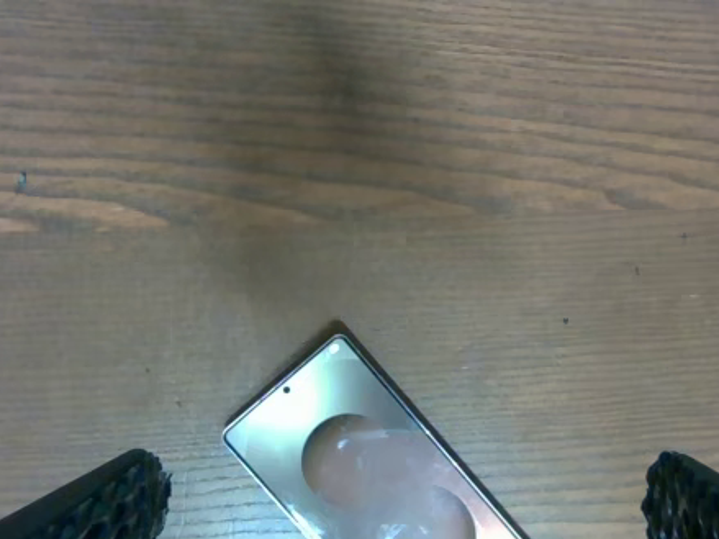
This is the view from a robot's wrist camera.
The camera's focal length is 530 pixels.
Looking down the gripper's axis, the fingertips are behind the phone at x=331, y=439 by 0.13 meters.
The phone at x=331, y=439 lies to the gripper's left.
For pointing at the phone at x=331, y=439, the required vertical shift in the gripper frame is down.
